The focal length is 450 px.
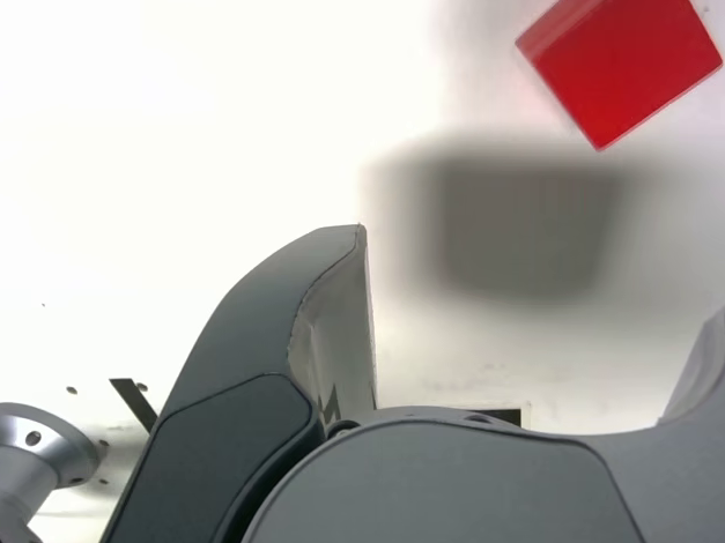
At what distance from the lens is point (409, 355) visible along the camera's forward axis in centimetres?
27.3

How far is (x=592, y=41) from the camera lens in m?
0.134

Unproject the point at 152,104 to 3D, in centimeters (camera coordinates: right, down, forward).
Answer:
(-9.7, -7.7, 20.5)

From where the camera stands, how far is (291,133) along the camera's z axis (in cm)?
20.4

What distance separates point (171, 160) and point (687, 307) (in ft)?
0.882

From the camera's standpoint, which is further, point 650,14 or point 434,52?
point 434,52

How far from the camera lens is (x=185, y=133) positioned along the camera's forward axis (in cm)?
21.1

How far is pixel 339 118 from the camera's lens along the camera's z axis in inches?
7.77

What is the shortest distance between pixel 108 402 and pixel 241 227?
0.213m

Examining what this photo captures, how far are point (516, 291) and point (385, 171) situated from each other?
3.71 inches

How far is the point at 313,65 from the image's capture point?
0.186 m

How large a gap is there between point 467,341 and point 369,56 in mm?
161

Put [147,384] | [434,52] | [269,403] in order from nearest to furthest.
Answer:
[269,403] → [434,52] → [147,384]

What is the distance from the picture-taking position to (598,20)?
131 millimetres

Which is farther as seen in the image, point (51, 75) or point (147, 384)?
point (147, 384)

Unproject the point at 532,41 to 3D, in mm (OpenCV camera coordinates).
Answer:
(58, -79, 152)

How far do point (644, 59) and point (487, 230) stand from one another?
98 mm

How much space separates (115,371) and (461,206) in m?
0.271

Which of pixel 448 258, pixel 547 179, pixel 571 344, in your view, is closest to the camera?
pixel 547 179

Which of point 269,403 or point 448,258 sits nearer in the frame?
point 269,403

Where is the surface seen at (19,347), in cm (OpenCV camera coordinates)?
(-24.9, 5.5, 32.3)

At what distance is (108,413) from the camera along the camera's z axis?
0.355 meters

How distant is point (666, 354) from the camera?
24.6 centimetres
